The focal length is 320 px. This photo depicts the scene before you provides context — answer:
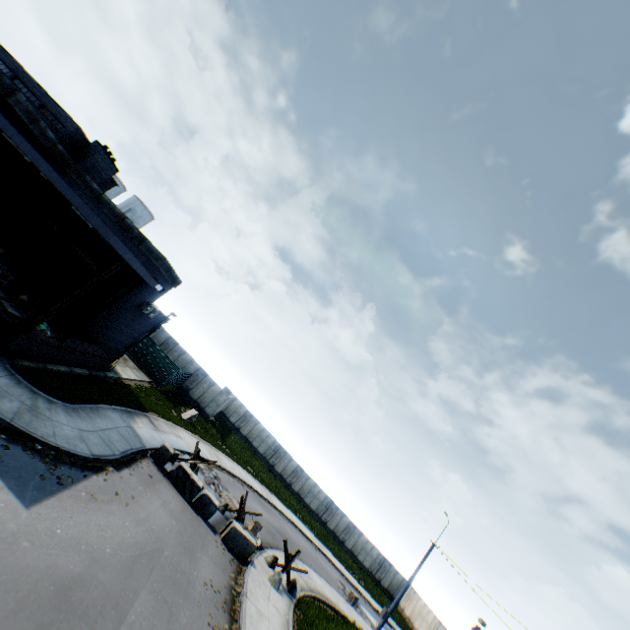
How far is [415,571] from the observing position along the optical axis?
76.1 ft

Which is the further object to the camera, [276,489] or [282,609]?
[276,489]

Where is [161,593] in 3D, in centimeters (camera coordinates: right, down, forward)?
(-458, 832, 943)

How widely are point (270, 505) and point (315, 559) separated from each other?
5.92 meters

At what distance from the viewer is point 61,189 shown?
38.4 feet

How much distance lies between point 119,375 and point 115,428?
8.06 meters

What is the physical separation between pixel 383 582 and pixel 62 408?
168ft

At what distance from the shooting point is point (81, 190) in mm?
17219

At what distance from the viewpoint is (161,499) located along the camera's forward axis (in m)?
13.8

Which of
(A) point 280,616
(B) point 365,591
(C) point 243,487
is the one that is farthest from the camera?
(B) point 365,591

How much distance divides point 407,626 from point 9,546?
48.8 meters

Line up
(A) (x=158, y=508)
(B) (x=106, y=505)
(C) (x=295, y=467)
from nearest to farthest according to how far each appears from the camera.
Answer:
(B) (x=106, y=505) → (A) (x=158, y=508) → (C) (x=295, y=467)

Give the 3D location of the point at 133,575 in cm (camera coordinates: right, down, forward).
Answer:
(-522, 748, 905)

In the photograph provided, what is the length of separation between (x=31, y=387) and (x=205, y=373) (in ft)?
79.3

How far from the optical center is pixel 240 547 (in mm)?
15742

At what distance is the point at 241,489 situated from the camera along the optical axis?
2569cm

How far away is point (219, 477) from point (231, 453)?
10.2 meters

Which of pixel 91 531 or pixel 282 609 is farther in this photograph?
pixel 282 609

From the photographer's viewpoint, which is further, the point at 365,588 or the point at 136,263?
the point at 365,588

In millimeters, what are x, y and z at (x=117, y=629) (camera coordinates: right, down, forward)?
(-4614, 7352, 7363)

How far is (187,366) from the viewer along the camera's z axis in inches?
1394

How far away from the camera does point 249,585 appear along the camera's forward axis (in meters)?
13.8

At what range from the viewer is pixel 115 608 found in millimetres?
7742
